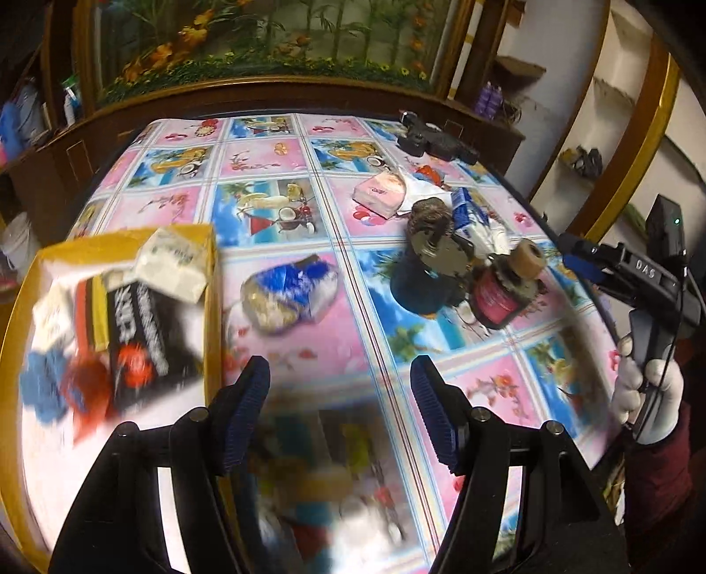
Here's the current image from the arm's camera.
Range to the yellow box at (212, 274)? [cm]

18.8 centimetres

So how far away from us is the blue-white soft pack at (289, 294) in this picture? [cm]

19.7 centimetres

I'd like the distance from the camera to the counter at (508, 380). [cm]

21.2 centimetres

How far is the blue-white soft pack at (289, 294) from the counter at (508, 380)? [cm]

21.3 centimetres

